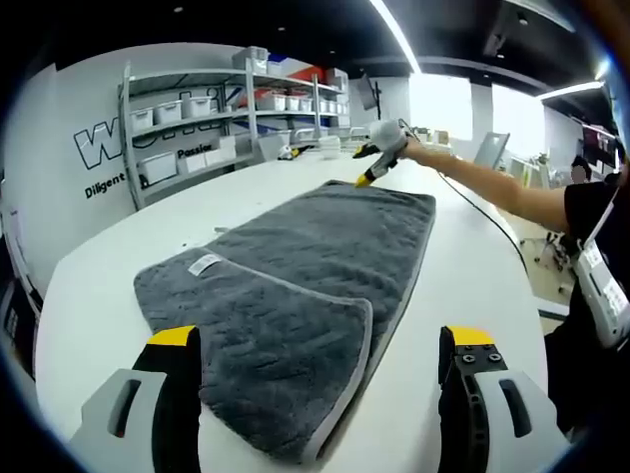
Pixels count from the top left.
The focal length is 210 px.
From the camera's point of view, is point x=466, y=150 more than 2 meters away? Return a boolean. True
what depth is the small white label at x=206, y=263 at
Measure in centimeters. ~28.9 centimeters.
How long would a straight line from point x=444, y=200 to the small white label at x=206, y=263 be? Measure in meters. ~0.557 meters.
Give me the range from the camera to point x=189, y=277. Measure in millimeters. ~260 millimeters.
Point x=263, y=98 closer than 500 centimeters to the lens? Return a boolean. True
